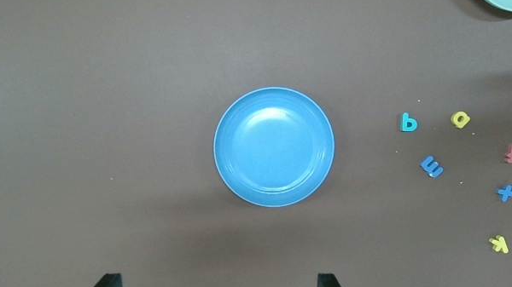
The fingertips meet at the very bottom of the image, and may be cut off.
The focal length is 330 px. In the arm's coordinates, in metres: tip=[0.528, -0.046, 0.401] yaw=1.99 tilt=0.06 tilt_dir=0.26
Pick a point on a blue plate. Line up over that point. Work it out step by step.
Blue plate: at (273, 146)
Where the gripper would land: (237, 159)
Error right in the image ≈ 0.060 m
Error up in the image ≈ 0.020 m
Image right, in the arm's axes = (cos(yaw), sin(yaw)) = (cos(1.99), sin(1.99)) = (-0.407, 0.913)
Image up, in the arm's axes = (-sin(yaw), cos(yaw)) = (-0.913, -0.407)
Move = error right × image right + error up × image up = 0.060 × (-0.407, 0.913) + 0.020 × (-0.913, -0.407) = (-0.043, 0.047) m
New position = tip + move = (0.528, -0.046) + (-0.043, 0.047) = (0.485, 0.001) m
Distance to move = √((-0.043)² + 0.047²) = 0.064 m
Already lined up (within 0.02 m)? 0.064 ≥ 0.02, so no
